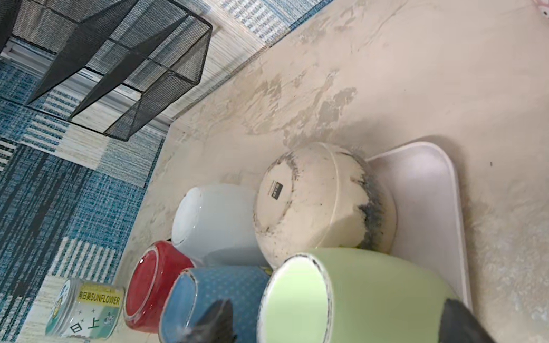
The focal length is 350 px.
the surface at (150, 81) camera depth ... 82.7 centimetres
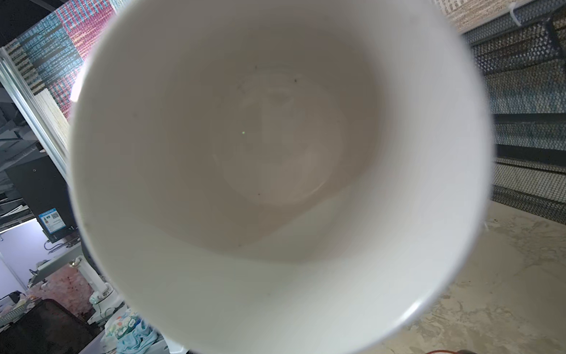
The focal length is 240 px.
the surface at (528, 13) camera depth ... 41.9 centimetres
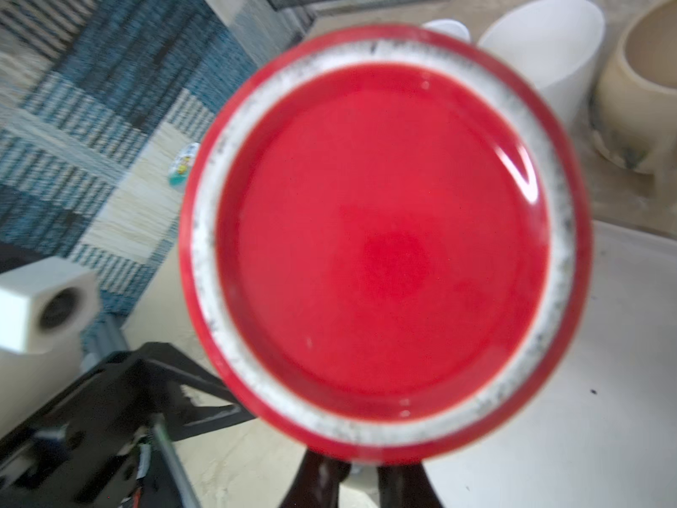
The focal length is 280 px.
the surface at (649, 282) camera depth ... 19.2 centimetres
